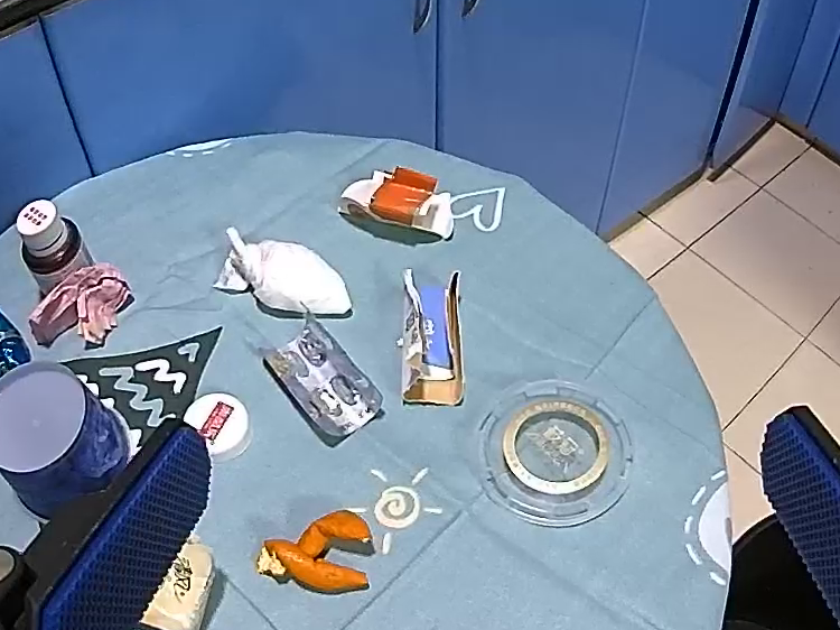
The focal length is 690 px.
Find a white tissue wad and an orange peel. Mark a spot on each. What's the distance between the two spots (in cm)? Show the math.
White tissue wad: at (289, 280), depth ≈ 40.9 cm
Orange peel: at (316, 545), depth ≈ 30.4 cm
Gap across the image ≈ 12.8 cm
Depth gap = 40.9 − 30.4 = 10.5 cm
Distance = √(gap across the image² + depth gap²) = √(12.8² + 10.5²) = 16.6 cm
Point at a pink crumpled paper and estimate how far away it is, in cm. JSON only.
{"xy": [82, 303], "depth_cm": 38.4}
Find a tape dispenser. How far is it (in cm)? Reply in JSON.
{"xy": [401, 202], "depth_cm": 45.5}
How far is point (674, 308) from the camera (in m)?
1.213
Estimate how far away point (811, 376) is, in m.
1.117
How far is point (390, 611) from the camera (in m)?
0.293
